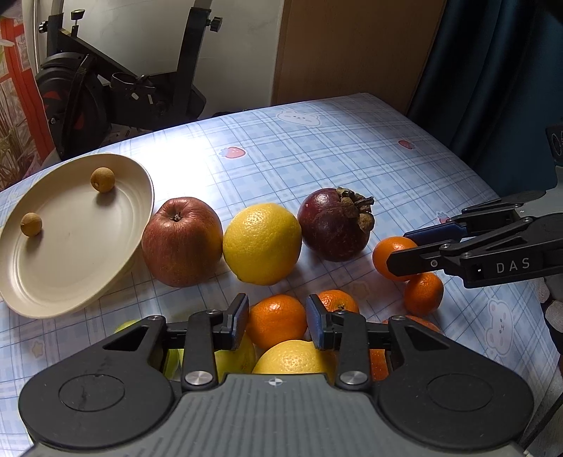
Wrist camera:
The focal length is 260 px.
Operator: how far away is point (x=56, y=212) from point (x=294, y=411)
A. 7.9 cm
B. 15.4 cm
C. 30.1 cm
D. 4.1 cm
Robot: C
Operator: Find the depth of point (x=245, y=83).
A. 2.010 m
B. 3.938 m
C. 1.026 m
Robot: C
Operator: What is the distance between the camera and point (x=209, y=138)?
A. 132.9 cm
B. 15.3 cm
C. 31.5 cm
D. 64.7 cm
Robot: C
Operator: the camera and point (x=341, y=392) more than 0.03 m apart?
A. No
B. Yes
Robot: B
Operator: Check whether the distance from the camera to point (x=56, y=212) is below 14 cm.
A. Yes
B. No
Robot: B
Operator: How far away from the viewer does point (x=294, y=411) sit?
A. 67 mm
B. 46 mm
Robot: B
